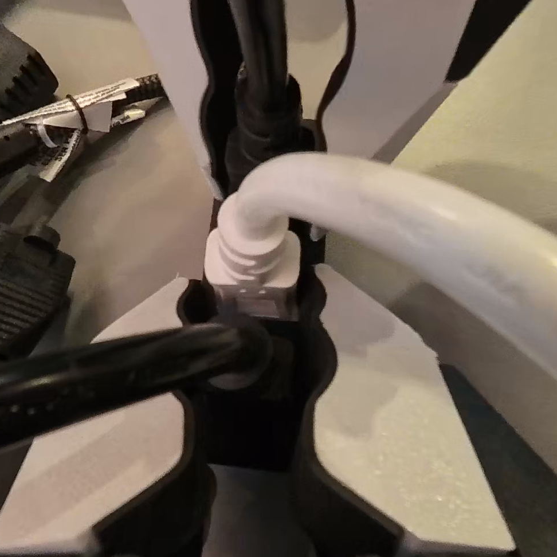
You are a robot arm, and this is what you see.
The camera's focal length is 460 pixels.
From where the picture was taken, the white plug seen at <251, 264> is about 0.098 m away.
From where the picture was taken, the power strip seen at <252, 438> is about 0.128 m away.
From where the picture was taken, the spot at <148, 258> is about 0.175 m away.
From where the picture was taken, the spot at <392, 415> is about 0.081 m away.
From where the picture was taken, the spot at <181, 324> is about 0.104 m away.
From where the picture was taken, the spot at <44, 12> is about 0.223 m away.
